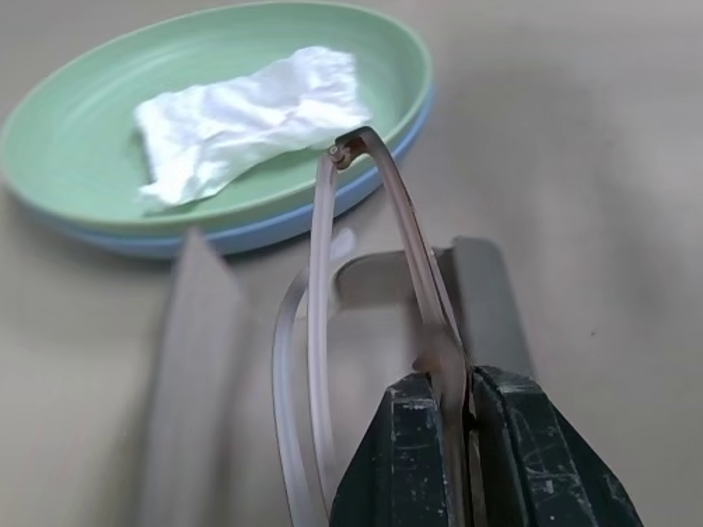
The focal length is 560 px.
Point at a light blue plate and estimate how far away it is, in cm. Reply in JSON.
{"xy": [252, 236], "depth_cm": 19.8}
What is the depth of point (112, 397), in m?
0.180
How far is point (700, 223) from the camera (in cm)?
20.1
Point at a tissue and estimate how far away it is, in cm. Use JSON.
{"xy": [209, 133], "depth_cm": 22.9}
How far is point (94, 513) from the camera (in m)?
0.158
